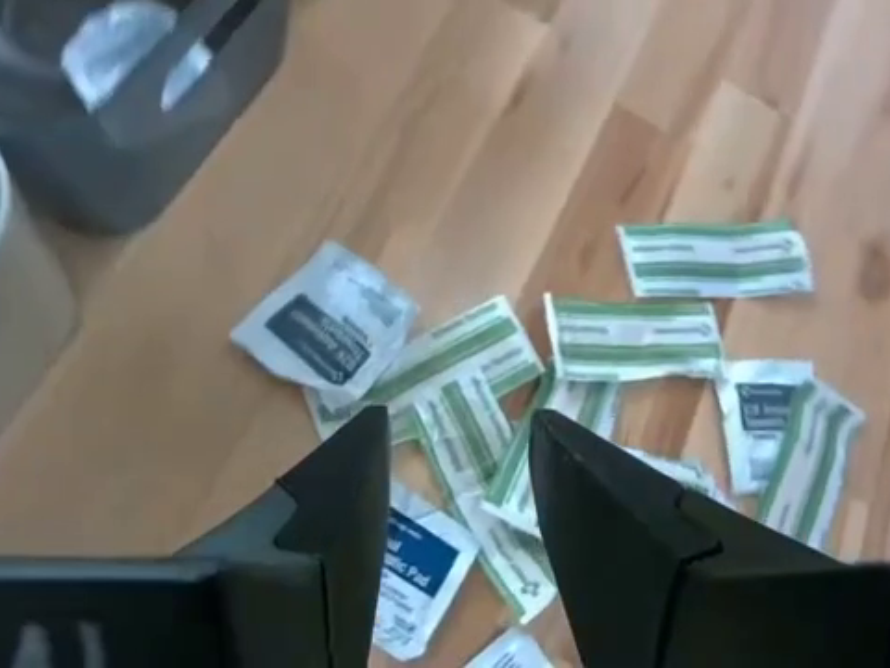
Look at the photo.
Judging from the image, how far is the white packet located at (325, 331) from the narrow green-and-white strip packet located at (800, 501)?
[A] 2.0 inches
[B] 4.0 inches
[C] 8.1 inches
[D] 1.0 inches
C
Would the white packet located at (325, 331) go between two walls 1 inch apart?
[A] No
[B] Yes
A
How far off is the narrow green-and-white strip packet located at (800, 501) from whoever took this picture?
[A] 31.3 inches
[B] 9.7 inches
[C] 17.4 inches
B
